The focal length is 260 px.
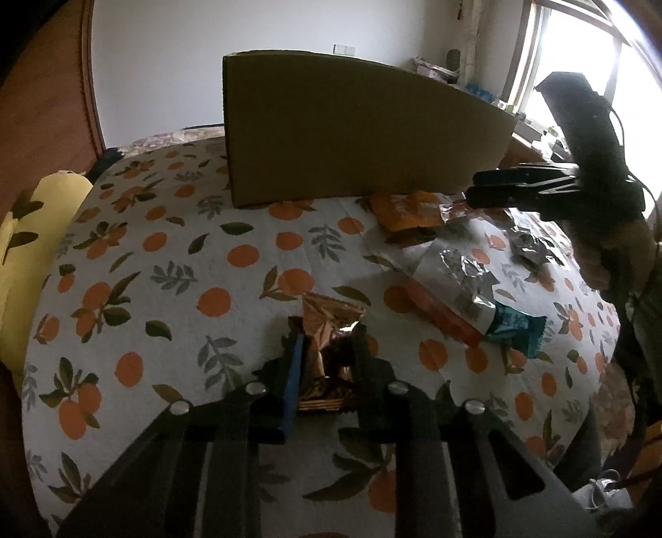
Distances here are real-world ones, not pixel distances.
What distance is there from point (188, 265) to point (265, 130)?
0.107m

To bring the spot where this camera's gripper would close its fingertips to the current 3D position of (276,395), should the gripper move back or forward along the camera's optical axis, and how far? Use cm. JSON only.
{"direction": "back", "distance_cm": 5.6}

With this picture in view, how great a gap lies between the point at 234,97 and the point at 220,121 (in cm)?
194.5

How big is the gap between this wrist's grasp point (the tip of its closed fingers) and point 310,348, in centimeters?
1.8

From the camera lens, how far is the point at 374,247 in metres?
0.189

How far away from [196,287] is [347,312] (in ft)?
0.310

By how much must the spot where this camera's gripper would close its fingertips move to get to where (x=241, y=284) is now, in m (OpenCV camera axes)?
(-0.054, -0.029, 0.021)

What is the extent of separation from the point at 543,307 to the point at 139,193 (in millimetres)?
419

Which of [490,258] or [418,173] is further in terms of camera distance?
[418,173]

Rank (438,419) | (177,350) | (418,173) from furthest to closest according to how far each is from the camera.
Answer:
(418,173)
(177,350)
(438,419)

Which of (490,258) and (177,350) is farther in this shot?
(490,258)

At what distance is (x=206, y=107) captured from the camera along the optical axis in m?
1.425

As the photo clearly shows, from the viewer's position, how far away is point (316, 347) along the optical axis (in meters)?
0.115

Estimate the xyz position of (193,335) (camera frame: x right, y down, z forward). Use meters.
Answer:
(-0.075, 0.034, 0.125)

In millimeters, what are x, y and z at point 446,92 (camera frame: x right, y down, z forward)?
(100, -154, 156)

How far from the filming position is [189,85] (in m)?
1.228

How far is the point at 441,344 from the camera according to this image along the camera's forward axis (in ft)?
0.468

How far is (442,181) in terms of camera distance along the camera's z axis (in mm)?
247

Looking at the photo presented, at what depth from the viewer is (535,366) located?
0.445 ft

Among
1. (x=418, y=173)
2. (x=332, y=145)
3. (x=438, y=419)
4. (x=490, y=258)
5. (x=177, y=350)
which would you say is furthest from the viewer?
(x=418, y=173)

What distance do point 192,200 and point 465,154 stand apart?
0.914 feet

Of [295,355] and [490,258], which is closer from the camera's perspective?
[295,355]

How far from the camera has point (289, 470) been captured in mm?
89

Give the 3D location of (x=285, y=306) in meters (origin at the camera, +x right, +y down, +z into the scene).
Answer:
(-0.025, 0.018, 0.146)

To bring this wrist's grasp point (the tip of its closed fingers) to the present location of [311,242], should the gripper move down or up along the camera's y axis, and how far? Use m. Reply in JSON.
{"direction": "up", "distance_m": 0.058}

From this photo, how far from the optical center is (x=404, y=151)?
0.662 feet

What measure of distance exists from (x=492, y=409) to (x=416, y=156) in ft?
0.710
